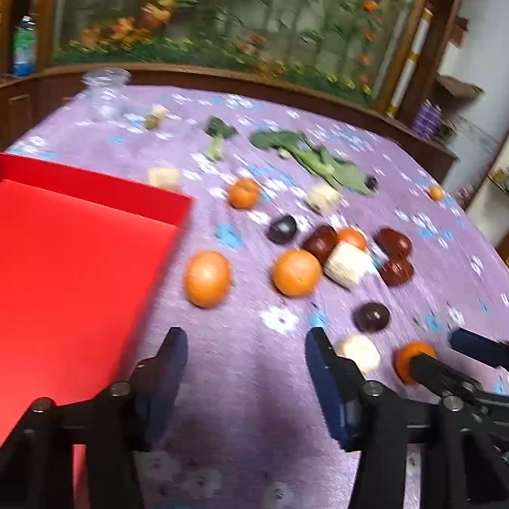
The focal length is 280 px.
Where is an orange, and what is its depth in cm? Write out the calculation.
Position in the image: (297, 270)
Edge pixels: (285, 295), (307, 251)
Span in pixels = √((307 - 285)² + (295 - 251)²) = 49 px
Actual span ≈ 3.6 cm
Depth = focal length · actual span / span in pixels = 280 · 3.6 / 49 = 20.6 cm
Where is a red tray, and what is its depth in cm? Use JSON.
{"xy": [22, 291], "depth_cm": 15.1}
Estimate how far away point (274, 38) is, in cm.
104.6
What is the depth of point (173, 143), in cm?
36.4
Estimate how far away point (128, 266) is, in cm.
19.7
